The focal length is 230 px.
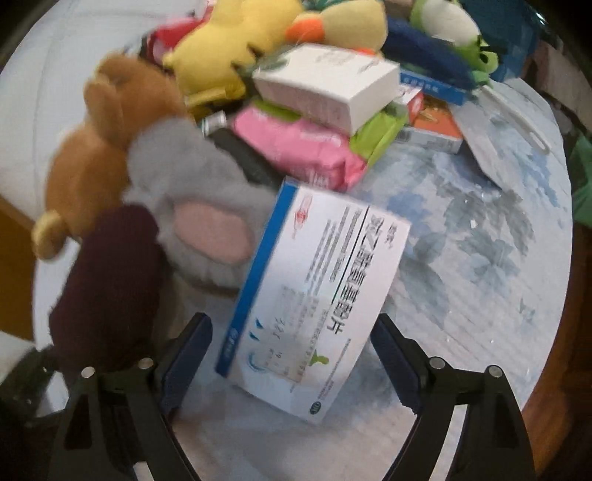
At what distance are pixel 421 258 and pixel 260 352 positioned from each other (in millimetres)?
121

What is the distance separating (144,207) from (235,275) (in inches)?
3.11

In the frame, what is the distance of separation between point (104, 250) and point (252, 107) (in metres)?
0.186

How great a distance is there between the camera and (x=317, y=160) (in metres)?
0.151

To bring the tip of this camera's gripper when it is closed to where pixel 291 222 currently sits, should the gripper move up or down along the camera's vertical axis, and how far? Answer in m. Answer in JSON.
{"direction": "up", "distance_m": 0.052}

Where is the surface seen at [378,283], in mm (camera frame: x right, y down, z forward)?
(40, 14, 98)

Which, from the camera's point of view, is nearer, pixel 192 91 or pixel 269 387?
pixel 269 387

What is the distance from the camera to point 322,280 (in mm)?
106

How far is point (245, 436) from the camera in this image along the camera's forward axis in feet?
0.380

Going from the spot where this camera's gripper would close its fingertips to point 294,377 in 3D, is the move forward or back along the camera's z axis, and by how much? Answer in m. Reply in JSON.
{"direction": "back", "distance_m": 0.022}

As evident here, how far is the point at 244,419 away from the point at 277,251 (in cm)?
11.5

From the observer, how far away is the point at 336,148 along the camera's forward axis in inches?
5.88

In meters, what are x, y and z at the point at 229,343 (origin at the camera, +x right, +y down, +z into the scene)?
(-0.035, 0.052, 0.120)

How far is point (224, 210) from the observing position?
118 millimetres

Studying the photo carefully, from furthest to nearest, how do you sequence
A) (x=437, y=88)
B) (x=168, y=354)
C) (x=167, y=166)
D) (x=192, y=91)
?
(x=192, y=91) > (x=437, y=88) > (x=167, y=166) > (x=168, y=354)

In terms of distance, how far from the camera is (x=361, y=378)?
12.0cm

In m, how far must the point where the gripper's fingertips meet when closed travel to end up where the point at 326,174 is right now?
0.099

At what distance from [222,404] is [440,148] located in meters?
0.285

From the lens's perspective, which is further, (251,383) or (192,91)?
(192,91)

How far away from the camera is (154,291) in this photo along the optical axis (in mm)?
124

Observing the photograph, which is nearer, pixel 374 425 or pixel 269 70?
pixel 374 425

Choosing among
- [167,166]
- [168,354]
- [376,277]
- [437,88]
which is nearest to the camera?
[168,354]

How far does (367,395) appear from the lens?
11.5cm

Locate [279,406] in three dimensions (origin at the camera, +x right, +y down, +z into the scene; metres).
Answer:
(-0.006, 0.087, 0.109)

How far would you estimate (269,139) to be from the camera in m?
0.174

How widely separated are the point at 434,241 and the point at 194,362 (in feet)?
0.550

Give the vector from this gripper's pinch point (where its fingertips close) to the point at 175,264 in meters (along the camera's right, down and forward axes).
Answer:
(-0.074, -0.029, 0.001)
